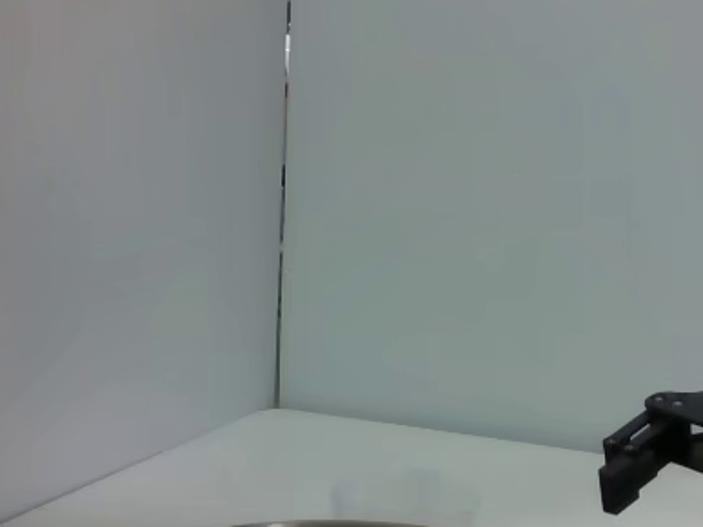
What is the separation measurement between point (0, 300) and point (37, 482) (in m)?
0.126

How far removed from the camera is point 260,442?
0.872m

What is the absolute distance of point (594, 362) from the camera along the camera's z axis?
893 millimetres

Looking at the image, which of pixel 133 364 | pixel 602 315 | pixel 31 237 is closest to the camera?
pixel 31 237

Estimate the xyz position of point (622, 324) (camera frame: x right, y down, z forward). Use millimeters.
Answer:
(213, 48, 883)

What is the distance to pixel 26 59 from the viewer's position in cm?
65.7

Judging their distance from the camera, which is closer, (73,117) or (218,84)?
(73,117)

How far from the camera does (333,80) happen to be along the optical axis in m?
0.960

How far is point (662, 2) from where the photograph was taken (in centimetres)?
85.4

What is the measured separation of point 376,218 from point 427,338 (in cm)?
11.2

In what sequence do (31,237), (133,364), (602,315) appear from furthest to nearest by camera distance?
(602,315)
(133,364)
(31,237)

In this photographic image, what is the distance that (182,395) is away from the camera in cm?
85.2

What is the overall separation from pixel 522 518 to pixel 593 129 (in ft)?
1.061

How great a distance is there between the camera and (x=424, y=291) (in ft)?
3.094

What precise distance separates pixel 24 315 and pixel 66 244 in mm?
58

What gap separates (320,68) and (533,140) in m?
0.197

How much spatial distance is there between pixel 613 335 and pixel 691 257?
0.278 ft

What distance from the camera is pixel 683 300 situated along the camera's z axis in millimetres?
865

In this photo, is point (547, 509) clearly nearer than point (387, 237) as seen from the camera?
Yes

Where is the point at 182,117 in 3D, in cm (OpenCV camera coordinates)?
(-12.5, -10.8, 82.1)

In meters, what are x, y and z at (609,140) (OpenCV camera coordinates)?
(0.200, -0.095, 0.876)

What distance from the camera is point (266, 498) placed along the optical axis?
73.2cm

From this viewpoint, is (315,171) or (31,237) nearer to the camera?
(31,237)
